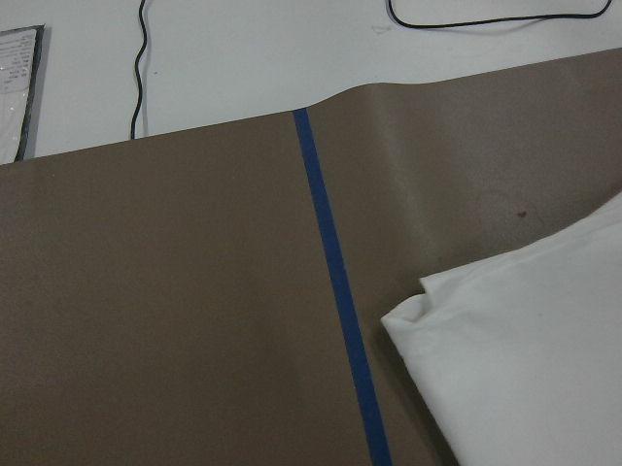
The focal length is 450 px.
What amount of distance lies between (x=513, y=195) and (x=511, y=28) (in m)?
0.301

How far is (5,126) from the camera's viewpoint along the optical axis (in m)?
0.471

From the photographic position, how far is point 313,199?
299 millimetres

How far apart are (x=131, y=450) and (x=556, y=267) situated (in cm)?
26.4

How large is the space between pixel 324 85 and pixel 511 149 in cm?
23.2

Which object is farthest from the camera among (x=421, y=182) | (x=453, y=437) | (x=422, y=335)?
(x=421, y=182)

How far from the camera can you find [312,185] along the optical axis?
0.303 meters

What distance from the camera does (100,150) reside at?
1.064 ft

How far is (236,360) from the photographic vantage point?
0.849 ft

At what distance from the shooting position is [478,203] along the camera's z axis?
0.291 metres

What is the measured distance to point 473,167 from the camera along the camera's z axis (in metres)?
0.302

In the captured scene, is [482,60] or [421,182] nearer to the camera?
[421,182]

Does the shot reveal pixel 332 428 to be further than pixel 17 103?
No

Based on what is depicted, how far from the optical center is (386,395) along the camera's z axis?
0.809 ft

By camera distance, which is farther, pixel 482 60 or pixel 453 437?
pixel 482 60

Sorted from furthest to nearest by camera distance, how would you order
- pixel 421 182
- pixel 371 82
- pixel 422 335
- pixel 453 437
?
pixel 371 82
pixel 421 182
pixel 422 335
pixel 453 437

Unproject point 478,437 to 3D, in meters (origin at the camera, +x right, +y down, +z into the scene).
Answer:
(0.087, 0.105, 0.235)

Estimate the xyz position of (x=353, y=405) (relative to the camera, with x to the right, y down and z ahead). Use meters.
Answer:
(0.023, 0.092, 0.245)

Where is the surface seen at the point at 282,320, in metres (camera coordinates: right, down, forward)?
(-0.017, 0.050, 0.267)

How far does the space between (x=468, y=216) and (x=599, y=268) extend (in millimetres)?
80

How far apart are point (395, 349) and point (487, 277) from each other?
0.071 metres

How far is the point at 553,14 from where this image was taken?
0.503m

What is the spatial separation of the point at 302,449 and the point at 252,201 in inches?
6.03
